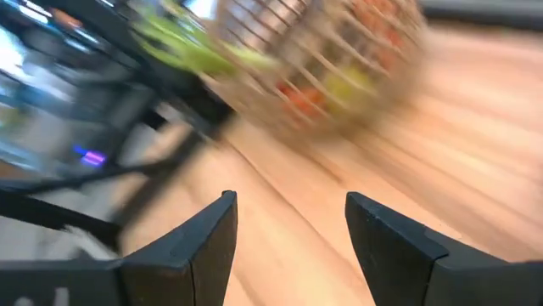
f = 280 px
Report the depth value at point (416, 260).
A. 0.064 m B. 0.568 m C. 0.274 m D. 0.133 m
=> A. 0.064 m
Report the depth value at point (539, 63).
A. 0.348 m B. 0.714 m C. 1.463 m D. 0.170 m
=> A. 0.348 m
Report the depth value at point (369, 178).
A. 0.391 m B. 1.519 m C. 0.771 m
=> A. 0.391 m
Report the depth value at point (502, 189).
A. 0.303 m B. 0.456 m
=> A. 0.303 m
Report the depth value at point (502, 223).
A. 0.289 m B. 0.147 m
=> A. 0.289 m
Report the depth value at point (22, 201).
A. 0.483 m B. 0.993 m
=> A. 0.483 m
